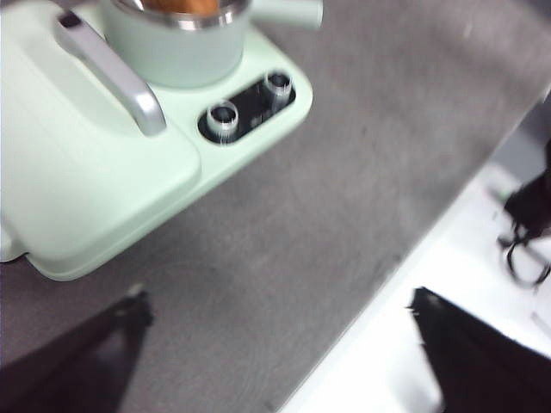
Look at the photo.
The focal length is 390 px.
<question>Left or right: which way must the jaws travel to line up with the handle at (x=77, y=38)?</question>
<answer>That's left.</answer>
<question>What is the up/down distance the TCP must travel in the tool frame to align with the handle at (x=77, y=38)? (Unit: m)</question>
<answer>Offset is 0.09 m up.</answer>
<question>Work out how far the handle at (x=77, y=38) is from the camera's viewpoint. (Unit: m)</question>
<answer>About 0.35 m.</answer>
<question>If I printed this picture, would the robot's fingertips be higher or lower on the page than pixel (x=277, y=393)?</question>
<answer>The robot's fingertips are higher in the picture.</answer>
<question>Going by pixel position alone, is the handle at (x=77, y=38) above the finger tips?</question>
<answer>Yes.</answer>
